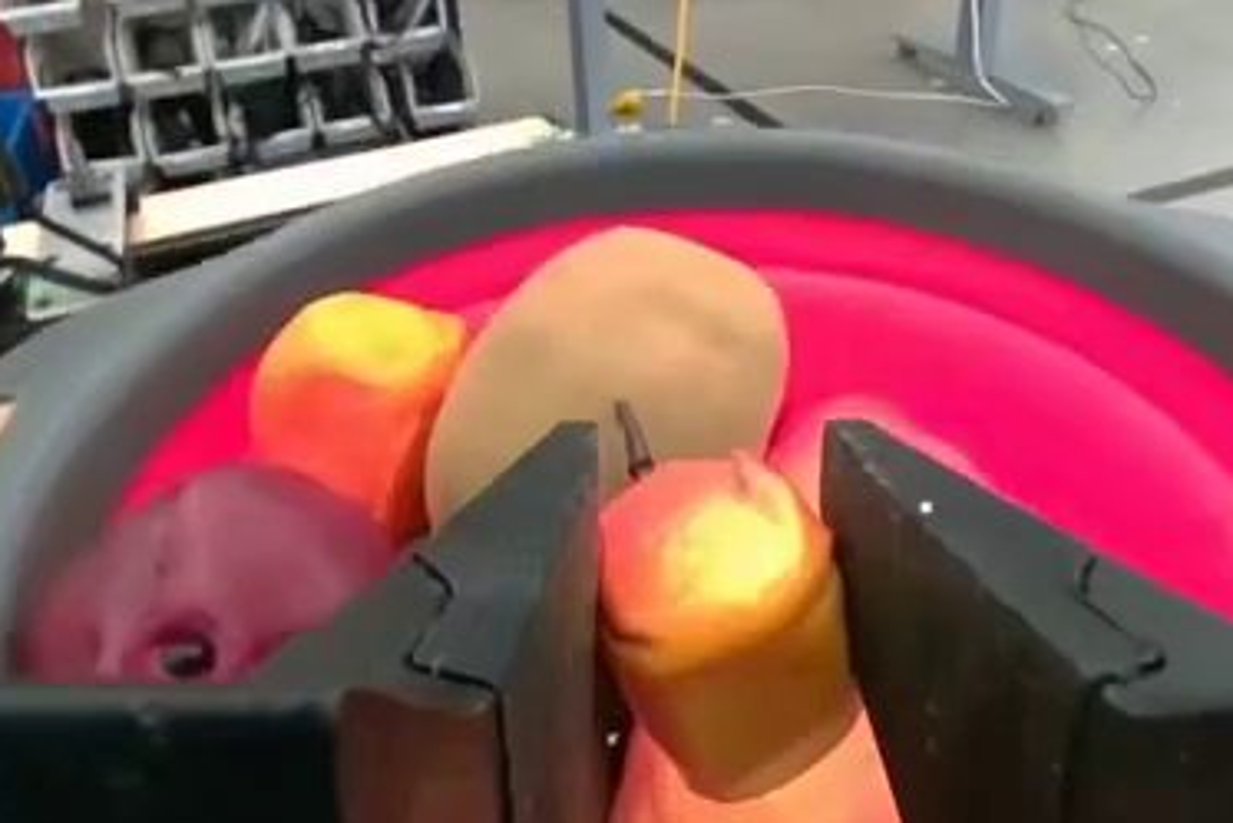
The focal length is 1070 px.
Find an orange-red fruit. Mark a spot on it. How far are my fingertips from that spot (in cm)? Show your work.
Where the fingertips would meet: at (706, 462), depth ≈ 10.9 cm
Orange-red fruit: at (718, 583), depth ≈ 9.5 cm
Forward = object depth − fingertip depth = 9.5 − 10.9 = -1.4 cm
Right of the fingertips ≈ 0.0 cm
Down from the fingertips ≈ 0.8 cm
Total distance = √(forward² + right² + down²) = √((-1.4)² + 0.0² + 0.8²) = 1.6 cm
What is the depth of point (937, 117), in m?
2.917
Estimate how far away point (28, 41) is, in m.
1.982
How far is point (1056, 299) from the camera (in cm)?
20.1
